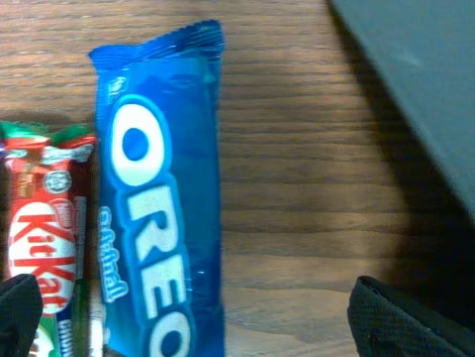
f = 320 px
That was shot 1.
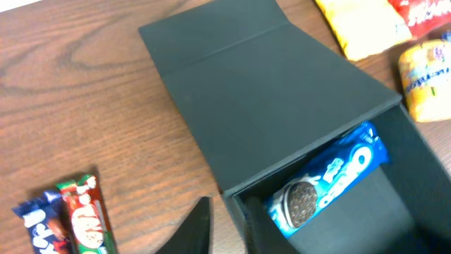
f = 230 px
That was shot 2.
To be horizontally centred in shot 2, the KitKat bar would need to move right.
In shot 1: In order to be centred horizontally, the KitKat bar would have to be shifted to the right.
